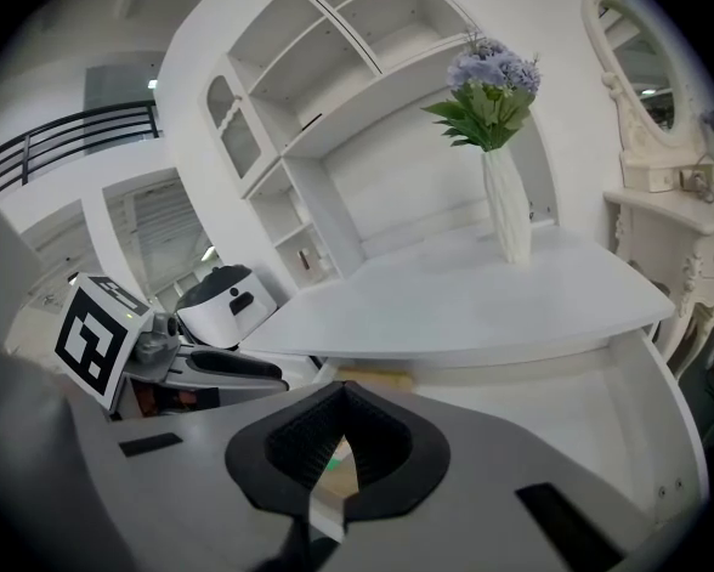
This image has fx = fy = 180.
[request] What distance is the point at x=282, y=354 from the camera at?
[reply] 415 mm
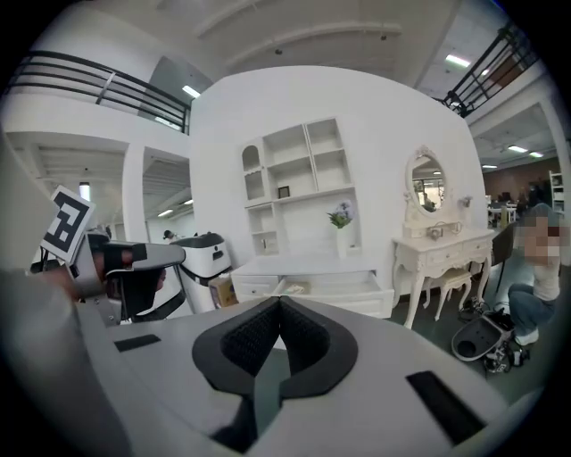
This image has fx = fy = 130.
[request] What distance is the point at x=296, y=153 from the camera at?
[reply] 1272 mm
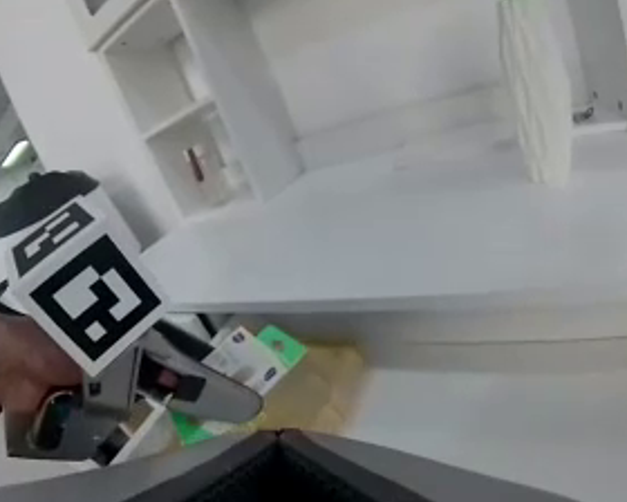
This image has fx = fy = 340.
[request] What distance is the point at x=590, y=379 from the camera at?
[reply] 261 mm
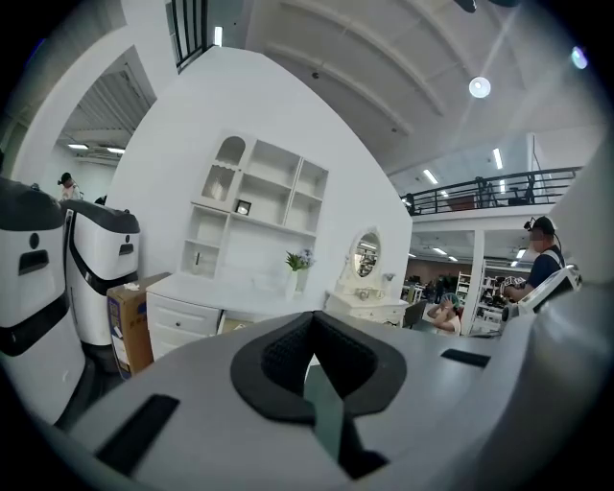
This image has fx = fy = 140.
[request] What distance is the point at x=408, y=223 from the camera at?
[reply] 2232 mm
